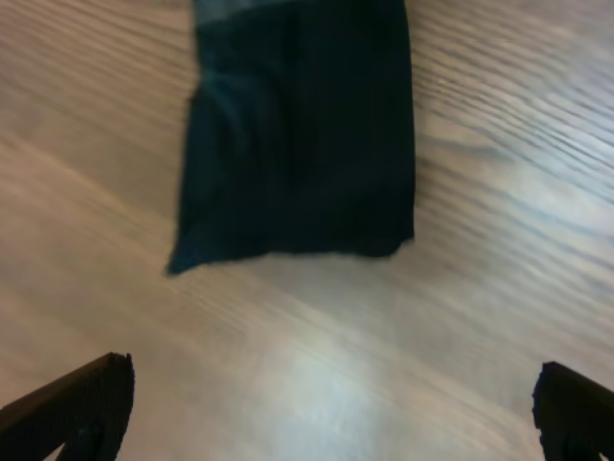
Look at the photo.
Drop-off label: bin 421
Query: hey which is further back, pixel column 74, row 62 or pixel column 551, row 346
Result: pixel column 74, row 62
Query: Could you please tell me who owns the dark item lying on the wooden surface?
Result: I'm sorry, but the photo can't show who owns it.
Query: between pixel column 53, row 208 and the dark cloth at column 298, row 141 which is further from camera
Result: pixel column 53, row 208
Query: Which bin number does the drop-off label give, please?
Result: Bin 421
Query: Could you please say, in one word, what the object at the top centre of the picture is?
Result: Cloth
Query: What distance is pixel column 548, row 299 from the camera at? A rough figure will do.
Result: 8 in
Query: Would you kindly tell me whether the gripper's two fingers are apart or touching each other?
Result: The two fingers are apart, one in each lower corner.
